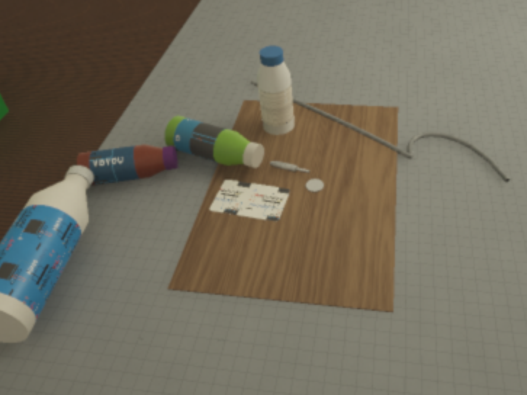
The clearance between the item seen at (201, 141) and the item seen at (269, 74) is 5.0 centimetres.
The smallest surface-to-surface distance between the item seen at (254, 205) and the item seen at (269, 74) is 10.0 centimetres.
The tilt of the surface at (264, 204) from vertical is 90 deg.
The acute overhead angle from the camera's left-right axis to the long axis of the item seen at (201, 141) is 29 deg.
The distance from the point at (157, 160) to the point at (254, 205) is 13.8 centimetres.
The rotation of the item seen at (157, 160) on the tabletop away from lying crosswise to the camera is 6 deg.
